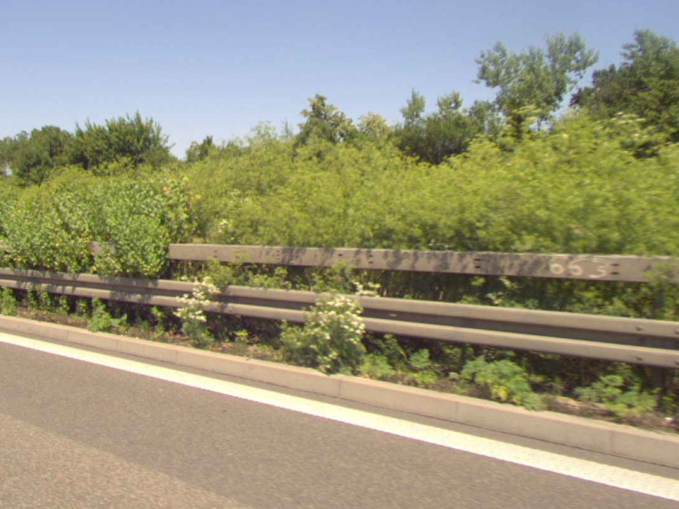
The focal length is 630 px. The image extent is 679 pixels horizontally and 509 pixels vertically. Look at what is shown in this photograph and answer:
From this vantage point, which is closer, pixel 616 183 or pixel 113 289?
pixel 616 183

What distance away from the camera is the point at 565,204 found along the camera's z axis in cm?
521

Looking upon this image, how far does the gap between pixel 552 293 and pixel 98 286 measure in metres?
5.47

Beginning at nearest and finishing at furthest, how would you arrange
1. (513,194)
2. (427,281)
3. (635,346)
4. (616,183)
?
(635,346) → (616,183) → (513,194) → (427,281)

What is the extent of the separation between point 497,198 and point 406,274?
1.22 metres

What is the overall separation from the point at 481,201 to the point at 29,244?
6.47 m

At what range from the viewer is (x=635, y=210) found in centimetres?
522

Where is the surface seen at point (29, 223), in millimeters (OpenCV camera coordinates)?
(-4637, -426, 8835)

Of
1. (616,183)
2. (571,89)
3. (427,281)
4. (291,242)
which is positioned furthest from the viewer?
(571,89)

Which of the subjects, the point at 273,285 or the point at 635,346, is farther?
the point at 273,285

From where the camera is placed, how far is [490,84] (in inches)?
1341

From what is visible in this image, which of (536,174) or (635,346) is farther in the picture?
(536,174)

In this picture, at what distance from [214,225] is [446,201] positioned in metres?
2.91

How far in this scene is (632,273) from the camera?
4.93m

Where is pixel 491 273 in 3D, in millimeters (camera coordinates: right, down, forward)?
(1235, 148, 5540)

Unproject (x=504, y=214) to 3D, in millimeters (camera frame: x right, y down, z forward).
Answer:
(1336, -334, 5502)

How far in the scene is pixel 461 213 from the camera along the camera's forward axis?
5.96 meters

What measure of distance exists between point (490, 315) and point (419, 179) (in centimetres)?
236

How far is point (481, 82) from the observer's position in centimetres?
3404

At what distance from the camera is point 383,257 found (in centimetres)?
595

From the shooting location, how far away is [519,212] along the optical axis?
5489 millimetres

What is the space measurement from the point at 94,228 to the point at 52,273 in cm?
106

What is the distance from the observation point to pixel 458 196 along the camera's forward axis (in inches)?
233
